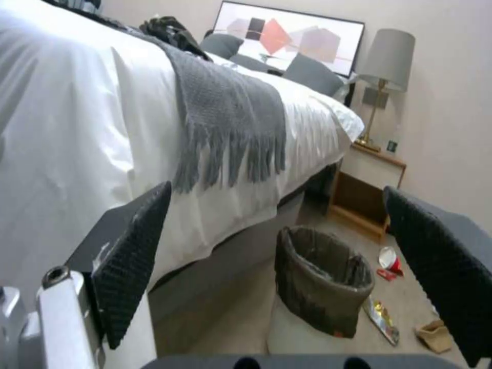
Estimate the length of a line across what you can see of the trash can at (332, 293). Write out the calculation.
Actual span ≈ 21.3 cm
Edges: (276, 288), (367, 297)
Apparent span = √((367 - 276)² + (297 - 288)²) = 91 px
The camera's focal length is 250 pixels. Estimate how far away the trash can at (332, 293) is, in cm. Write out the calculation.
Distance = focal length · actual span / apparent span = 250 · 21.3 / 91 = 58.5 cm
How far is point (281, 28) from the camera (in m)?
2.01
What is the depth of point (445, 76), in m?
1.61
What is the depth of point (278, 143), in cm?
69.7
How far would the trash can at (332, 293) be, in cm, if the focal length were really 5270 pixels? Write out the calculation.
Distance = focal length · actual span / apparent span = 5270 · 21.3 / 91 = 1233.5 cm
